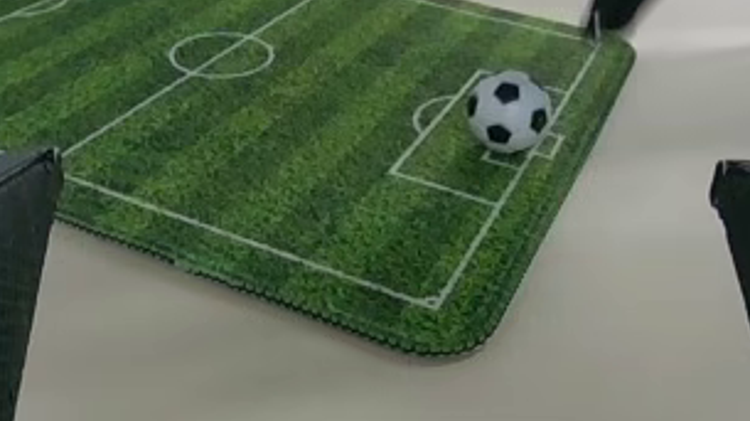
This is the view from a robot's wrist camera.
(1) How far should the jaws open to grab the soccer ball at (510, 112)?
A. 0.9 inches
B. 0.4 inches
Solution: A.
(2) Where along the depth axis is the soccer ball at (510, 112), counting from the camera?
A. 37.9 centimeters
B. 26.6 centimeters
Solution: B.
